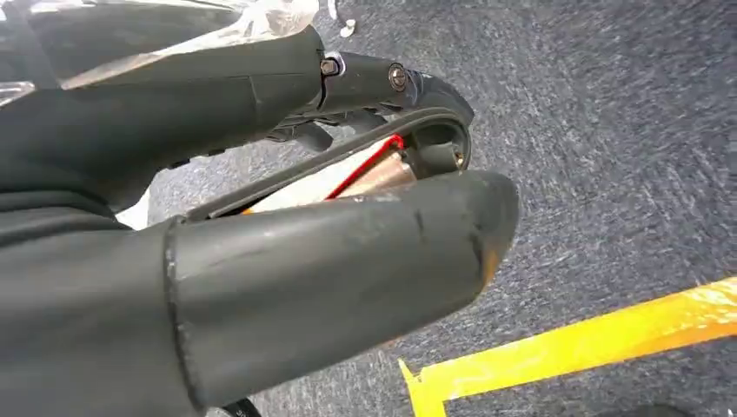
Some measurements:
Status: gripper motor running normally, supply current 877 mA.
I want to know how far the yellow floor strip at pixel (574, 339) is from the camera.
33.6 cm

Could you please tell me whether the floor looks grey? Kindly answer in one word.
Yes

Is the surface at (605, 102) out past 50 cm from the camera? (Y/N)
N

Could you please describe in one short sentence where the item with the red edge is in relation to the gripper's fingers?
The item with the red edge is between the dark fingers of the gripper.

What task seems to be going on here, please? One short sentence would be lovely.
The robot hand seems to be grasping or holding a light-coloured item with a red edge.

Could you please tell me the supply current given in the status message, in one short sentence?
The supply current is 877 mA.

